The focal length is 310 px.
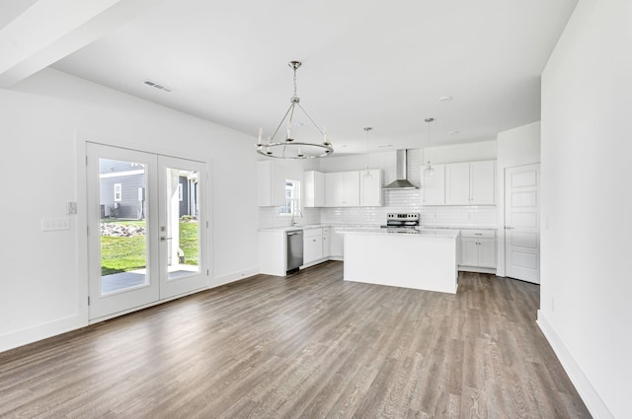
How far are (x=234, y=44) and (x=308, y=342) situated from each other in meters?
2.91

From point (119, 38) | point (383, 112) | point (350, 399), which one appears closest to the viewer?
point (350, 399)

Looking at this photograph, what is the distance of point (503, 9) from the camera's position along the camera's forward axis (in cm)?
232

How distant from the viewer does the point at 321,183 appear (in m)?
8.36

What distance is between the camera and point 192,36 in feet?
8.72

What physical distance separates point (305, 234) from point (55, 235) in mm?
4561

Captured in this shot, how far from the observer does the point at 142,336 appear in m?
3.27

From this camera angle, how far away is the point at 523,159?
555 centimetres

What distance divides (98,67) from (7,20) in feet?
2.72

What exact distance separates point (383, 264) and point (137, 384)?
4025mm

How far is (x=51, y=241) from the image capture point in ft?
10.8

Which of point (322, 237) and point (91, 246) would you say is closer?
point (91, 246)

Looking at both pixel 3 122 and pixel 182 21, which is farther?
pixel 3 122

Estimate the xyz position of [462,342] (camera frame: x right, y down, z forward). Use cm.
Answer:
(145, 132, 308)

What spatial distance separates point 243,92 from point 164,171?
1.66 m

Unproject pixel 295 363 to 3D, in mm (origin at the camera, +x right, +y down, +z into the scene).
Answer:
(-176, 1338, 2703)

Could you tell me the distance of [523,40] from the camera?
2.78 meters

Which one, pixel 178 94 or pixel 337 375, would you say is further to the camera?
pixel 178 94

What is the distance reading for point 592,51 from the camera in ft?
6.83

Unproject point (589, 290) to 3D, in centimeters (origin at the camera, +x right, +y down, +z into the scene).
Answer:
(188, 56, 214)

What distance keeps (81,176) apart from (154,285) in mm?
1705

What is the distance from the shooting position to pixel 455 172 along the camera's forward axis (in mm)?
6844

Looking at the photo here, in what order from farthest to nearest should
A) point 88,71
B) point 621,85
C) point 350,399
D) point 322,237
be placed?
point 322,237, point 88,71, point 350,399, point 621,85
